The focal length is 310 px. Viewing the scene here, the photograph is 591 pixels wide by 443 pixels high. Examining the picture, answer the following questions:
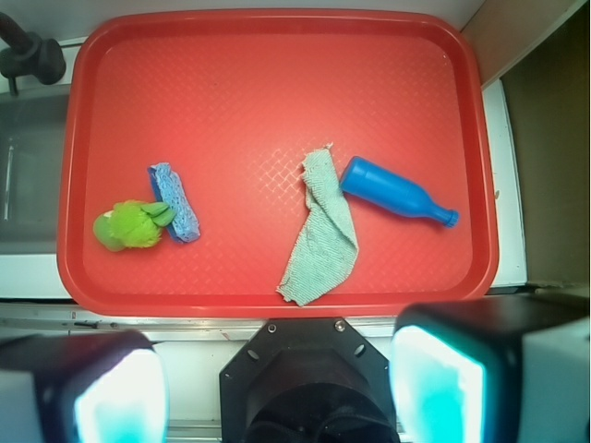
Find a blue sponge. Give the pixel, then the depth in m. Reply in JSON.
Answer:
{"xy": [174, 202], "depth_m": 0.259}

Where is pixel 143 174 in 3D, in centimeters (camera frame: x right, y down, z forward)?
(-13.2, -4.9, 29.0)

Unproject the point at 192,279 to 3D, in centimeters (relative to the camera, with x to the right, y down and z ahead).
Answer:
(-8.2, 5.0, 28.3)

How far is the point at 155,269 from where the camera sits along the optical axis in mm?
283

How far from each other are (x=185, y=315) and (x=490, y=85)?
389 millimetres

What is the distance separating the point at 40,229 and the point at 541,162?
1.643 ft

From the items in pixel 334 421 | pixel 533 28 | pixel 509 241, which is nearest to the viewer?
pixel 334 421

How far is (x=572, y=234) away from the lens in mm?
245

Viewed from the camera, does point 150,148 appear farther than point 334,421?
Yes

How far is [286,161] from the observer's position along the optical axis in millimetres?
292

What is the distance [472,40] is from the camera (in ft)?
0.987

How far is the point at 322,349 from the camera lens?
26.0 centimetres

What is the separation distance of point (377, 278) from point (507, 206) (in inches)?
6.22

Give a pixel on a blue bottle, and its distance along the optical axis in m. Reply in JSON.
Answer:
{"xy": [397, 193], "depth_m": 0.268}

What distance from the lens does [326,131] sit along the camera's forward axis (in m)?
0.296

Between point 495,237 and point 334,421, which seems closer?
point 334,421

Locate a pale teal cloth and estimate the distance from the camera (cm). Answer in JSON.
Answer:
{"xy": [323, 232], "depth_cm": 27.7}

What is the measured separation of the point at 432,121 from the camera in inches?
11.77

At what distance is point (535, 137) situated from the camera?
0.281 meters

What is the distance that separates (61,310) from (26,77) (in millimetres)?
257

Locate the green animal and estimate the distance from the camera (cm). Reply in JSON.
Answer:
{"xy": [134, 226], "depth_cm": 24.6}

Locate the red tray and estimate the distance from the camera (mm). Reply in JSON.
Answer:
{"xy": [278, 55], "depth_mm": 301}
